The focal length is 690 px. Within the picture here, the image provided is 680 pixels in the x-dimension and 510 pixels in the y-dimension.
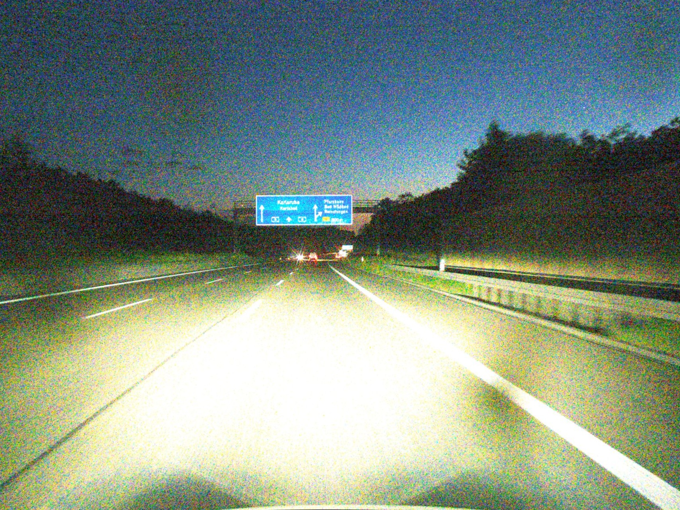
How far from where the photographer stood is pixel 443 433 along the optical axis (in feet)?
19.8

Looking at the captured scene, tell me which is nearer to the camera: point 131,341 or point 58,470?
point 58,470

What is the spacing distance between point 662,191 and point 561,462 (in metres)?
11.8

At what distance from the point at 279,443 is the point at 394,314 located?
12.5 meters

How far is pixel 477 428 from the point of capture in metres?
6.16

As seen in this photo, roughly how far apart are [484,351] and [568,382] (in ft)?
8.78

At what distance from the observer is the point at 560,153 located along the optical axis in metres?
46.1

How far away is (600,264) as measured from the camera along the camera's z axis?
18749mm

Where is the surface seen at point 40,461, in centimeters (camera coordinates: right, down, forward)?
(-220, 144, 499)

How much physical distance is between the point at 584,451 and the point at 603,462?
1.00ft

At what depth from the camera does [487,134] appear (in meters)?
48.6

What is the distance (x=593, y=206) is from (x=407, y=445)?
597 inches

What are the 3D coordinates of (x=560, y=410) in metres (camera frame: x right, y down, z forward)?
(2.23, 1.50, 7.02)

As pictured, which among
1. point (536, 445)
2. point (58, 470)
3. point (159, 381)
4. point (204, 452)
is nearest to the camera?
point (58, 470)

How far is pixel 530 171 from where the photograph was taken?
158 ft

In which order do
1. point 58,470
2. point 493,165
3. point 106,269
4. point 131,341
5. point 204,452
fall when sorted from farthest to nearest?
point 493,165, point 106,269, point 131,341, point 204,452, point 58,470

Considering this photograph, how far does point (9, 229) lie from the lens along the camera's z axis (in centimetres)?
7439

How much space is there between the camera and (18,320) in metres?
15.0

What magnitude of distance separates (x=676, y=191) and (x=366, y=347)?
8.02m

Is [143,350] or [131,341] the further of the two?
[131,341]

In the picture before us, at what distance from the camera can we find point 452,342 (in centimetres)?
1231

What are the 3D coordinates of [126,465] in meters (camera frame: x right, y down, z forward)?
(-1.56, 1.46, 4.96)

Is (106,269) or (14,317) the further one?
(106,269)
